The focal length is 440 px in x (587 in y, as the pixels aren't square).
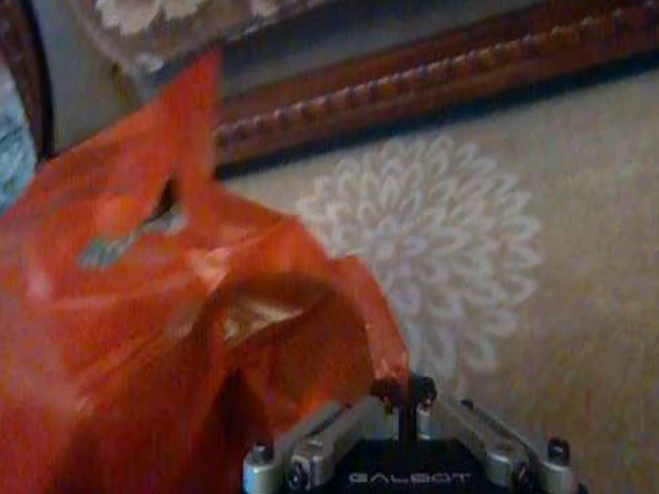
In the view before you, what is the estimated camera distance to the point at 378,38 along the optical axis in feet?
2.203

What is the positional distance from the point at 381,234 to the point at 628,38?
0.417 metres

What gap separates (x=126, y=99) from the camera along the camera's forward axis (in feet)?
2.613

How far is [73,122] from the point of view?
839 mm

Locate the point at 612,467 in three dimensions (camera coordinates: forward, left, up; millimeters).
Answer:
(400, -272, -159)

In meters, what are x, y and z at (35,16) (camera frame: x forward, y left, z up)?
(0.739, 0.459, 0.271)

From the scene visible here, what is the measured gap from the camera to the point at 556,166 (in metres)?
0.650

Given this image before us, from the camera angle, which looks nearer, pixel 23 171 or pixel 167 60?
pixel 167 60

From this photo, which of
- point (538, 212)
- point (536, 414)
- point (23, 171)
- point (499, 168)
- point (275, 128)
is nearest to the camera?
point (536, 414)

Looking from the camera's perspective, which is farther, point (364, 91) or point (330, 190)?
point (330, 190)

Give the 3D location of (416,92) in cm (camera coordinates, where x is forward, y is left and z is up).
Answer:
(69.1, -14.0, 18.3)

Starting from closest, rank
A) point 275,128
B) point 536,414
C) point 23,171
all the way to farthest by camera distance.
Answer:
point 536,414
point 275,128
point 23,171

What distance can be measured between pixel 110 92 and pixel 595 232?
2.570ft

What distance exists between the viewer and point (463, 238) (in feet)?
2.092

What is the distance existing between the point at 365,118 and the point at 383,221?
5.27 inches

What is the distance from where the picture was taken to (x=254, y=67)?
0.732 metres

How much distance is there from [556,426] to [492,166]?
1.160 feet

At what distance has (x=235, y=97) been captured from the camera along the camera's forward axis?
76.8 centimetres

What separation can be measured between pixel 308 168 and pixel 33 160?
1.810 feet

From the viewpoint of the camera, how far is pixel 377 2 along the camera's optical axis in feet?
2.104

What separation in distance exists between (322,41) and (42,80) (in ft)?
1.594

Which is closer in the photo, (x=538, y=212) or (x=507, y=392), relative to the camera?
(x=507, y=392)

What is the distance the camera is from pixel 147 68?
671mm
